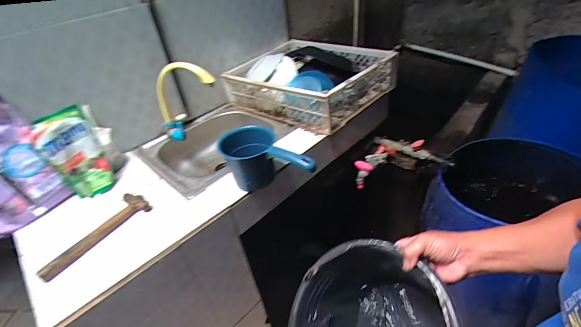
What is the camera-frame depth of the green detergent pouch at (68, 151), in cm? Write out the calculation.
Edge pixels: (54, 112), (91, 197)
Real span across the line of sight ≈ 23.9 cm
Span in the image = √((91 − 54)² + (197 − 112)²) = 93 px
Focal length ≈ 310 px
Distance = focal length × real span ÷ span in the image = 310 × 23.9 ÷ 93 = 79.7 cm
